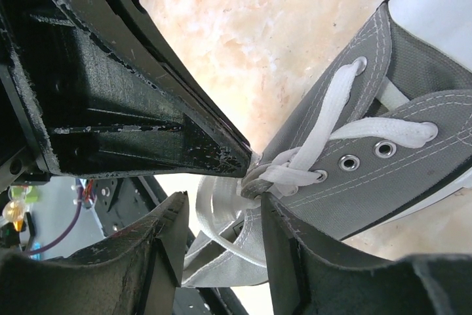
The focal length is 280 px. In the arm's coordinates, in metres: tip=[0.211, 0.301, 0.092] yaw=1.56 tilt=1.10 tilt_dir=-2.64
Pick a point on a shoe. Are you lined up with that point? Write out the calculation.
Shoe: at (391, 138)
Going straight down, the gripper lands at: (222, 198)
Gap right in the picture ≈ 0.075 m
Gap up in the picture ≈ 0.029 m
Picture right, in the arm's axes = (cos(yaw), sin(yaw)) = (cos(1.56), sin(1.56)) = (0.011, 1.000)
Picture up, in the arm's axes = (-sin(yaw), cos(yaw)) = (-1.000, 0.011)
Move = gap right * picture right + gap up * picture up = 0.075 * (0.011, 1.000) + 0.029 * (-1.000, 0.011) = (-0.028, 0.075) m
New position = tip + move = (0.211, 0.301) + (-0.028, 0.075) = (0.183, 0.376) m
Distance to move = sqrt((-0.028)^2 + 0.075^2) = 0.080 m
Lined up (within 0.02 m)? 0.080 >= 0.02, so no
